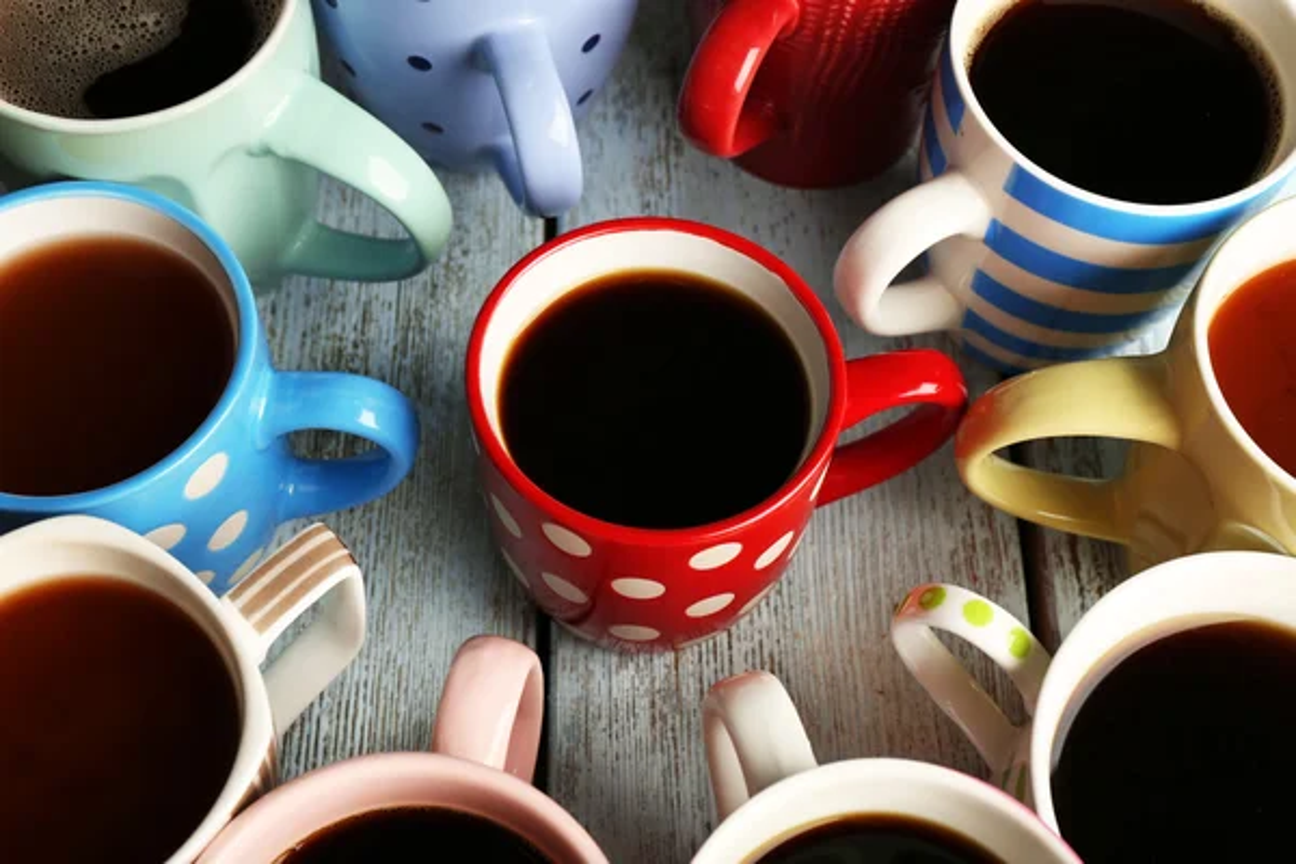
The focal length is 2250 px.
What's the red polka dot cup at (722, 551)'s width? Round it. Answer in a sentence. The red polka dot cup at (722, 551) has a width of 9 cm.
Edge to edge, how wide is the cup rim at (642, 532)? Round it. Tell me briefly. Measured across, the cup rim at (642, 532) comes to 8 cm.
Is the black coffee at (655, 402) small enough across to fit a 10 cm opening? Write 1 for yes and 0 for no. 1
I need the width of the yellow mug handle at (1057, 417). Round it. Answer in a sentence. The width of the yellow mug handle at (1057, 417) is 4 cm.
Roughly how far is the black coffee at (655, 402) from the yellow mug handle at (1057, 417) in the actual scene? Round it. Answer in a sentence. The real-world distance between the black coffee at (655, 402) and the yellow mug handle at (1057, 417) is approximately 10 cm.
